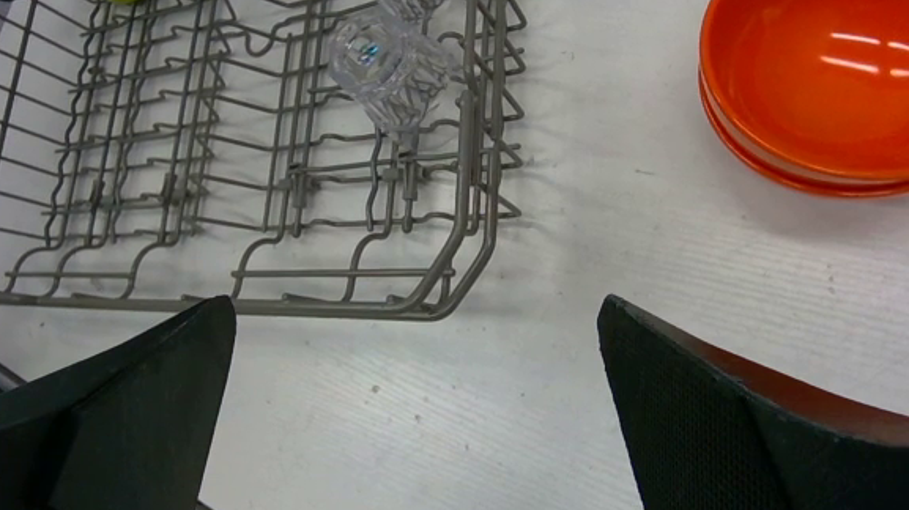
To turn away from the orange bowl near <805, 27>, should the wrist camera pan right or left? Answer in JSON.
=> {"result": "left"}
If the dish rack near <161, 153> were pushed directly away from the centre of the photo, which way would it move in the image, left or right? Answer in JSON.
=> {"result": "left"}
